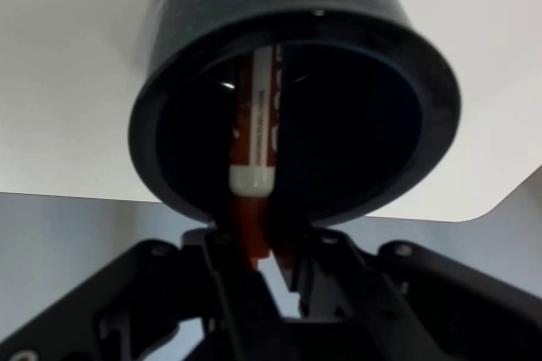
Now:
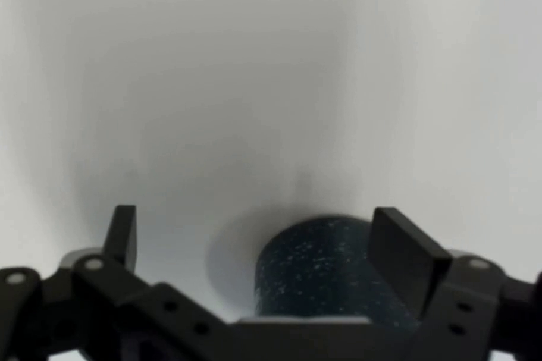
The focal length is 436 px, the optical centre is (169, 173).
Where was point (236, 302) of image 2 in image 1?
[124, 49]
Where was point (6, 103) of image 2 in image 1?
out of view
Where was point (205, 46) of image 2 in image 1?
out of view
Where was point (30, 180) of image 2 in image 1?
out of view
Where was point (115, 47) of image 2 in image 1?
out of view
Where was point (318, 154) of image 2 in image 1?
out of view
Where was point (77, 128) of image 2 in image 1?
out of view
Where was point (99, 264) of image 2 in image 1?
on the gripper
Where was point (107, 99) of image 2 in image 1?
out of view
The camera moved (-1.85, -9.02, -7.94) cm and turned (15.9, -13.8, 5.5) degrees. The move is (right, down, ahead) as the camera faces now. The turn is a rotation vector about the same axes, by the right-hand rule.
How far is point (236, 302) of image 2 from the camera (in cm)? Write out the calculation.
Same point in image 1: (124, 49)
Lens distortion: small
Corrected for the turn = (124, 49) rotated by (-15.9, 13.8, -5.5) degrees = (224, 173)
Parallax in y = 173 - 302 = -129 px
Pixels from centre = 173 - 173 = 0 px
Depth = (focal length * move down - pixels from centre * move ahead) / parallax = (436 * (-9.02) - 0 * (-7.94)) / (-129) = (-3932.72 - 0) / (-129) = -3932.72 / (-129) = 30.5 cm
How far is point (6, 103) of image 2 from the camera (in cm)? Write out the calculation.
Same point in image 1: out of view, so can't triangulate
Depth ≈ 24.0 cm
